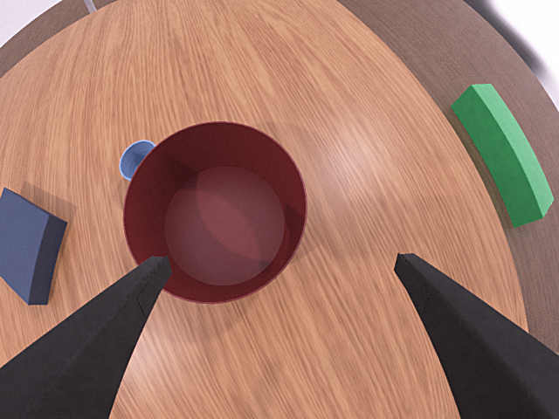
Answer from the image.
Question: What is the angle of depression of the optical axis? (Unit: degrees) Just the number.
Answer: 73

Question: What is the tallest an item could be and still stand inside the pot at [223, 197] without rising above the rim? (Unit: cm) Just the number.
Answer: 5.3

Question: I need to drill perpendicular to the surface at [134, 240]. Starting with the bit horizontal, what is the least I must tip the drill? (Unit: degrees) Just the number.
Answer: 3

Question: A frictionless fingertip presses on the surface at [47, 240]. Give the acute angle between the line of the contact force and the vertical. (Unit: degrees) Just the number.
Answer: 90

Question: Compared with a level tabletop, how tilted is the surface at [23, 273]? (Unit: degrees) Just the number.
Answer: 0

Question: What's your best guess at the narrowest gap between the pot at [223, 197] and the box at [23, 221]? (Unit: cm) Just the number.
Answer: 11.6

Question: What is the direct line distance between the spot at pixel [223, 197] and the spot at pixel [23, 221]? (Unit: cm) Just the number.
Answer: 22.7

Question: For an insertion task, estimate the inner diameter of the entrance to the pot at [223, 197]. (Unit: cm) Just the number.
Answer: 11.8

